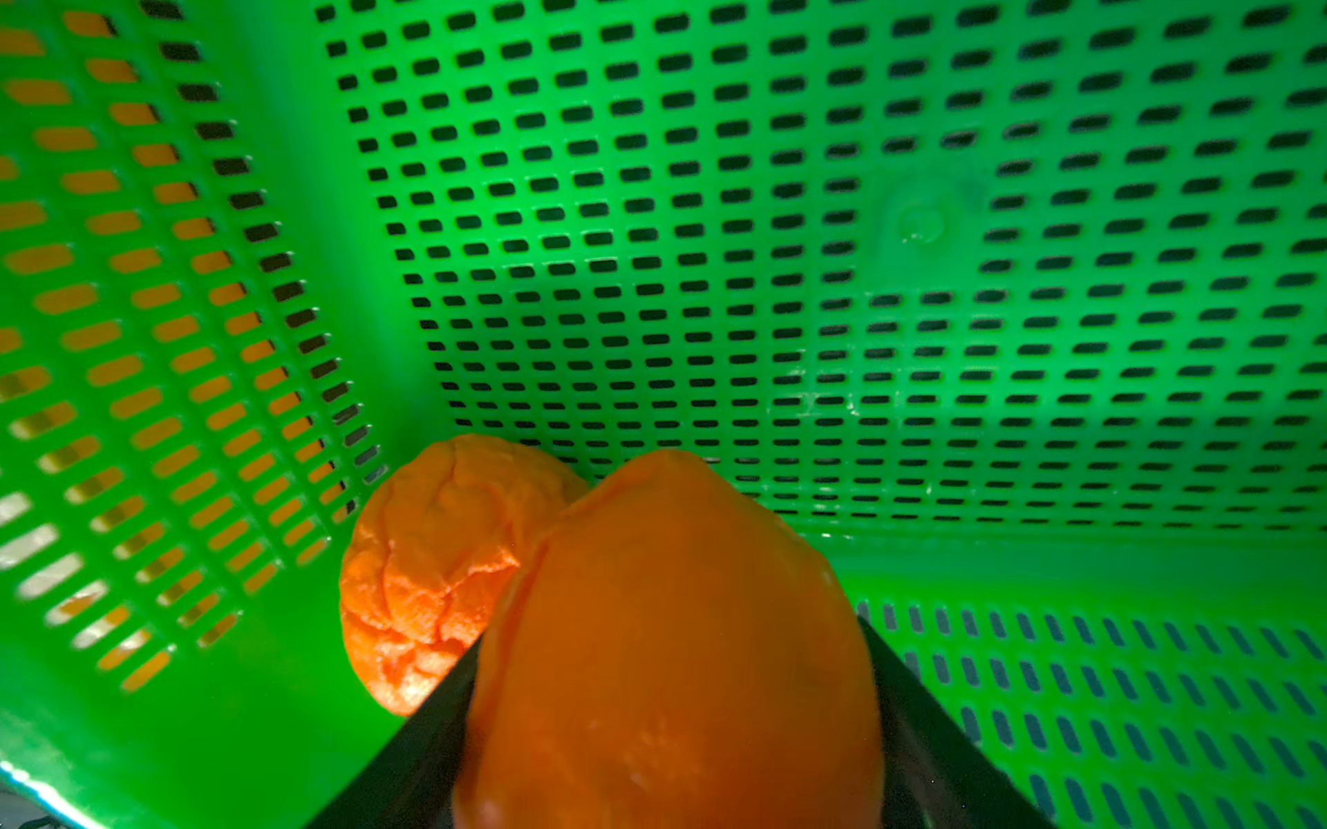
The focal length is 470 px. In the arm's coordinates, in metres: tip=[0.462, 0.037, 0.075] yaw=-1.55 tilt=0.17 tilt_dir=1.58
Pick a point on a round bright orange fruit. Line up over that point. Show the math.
Round bright orange fruit: at (668, 647)
Spot straight below the gripper: (701, 455)
Offset right in the image: about 0.003 m
Offset up in the image: about 0.029 m, after correcting for the viewing angle (in raw pixels, the point is below the landing spot)
Image right, in the arm's axes = (cos(yaw), sin(yaw)) = (cos(-1.55), sin(-1.55)) = (0.021, -1.000)
Image up, in the arm's axes = (-sin(yaw), cos(yaw)) = (1.000, 0.021)
Move = offset right * image right + offset up * image up = 0.003 * (0.021, -1.000) + 0.029 * (1.000, 0.021) = (0.029, -0.002) m
New position = tip + move = (0.462, 0.037) + (0.029, -0.002) = (0.491, 0.035) m
Length of the move = sqrt(0.029^2 + (-0.002)^2) = 0.029 m
Already lined up (within 0.02 m)? 0.029 >= 0.02, so no
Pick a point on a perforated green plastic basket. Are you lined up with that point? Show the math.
Perforated green plastic basket: at (789, 250)
Spot straight below the gripper: (701, 455)
Offset right in the image: about 0.020 m
Offset up in the image: about 0.064 m
Image right, in the arm's axes = (cos(yaw), sin(yaw)) = (cos(-1.55), sin(-1.55)) = (0.021, -1.000)
Image up, in the arm's axes = (-sin(yaw), cos(yaw)) = (1.000, 0.021)
Move = offset right * image right + offset up * image up = 0.020 * (0.021, -1.000) + 0.064 * (1.000, 0.021) = (0.064, -0.019) m
New position = tip + move = (0.462, 0.037) + (0.064, -0.019) = (0.526, 0.018) m
Length of the move = sqrt(0.064^2 + (-0.019)^2) = 0.067 m
Lined up (within 0.02 m)? 0.067 >= 0.02, so no
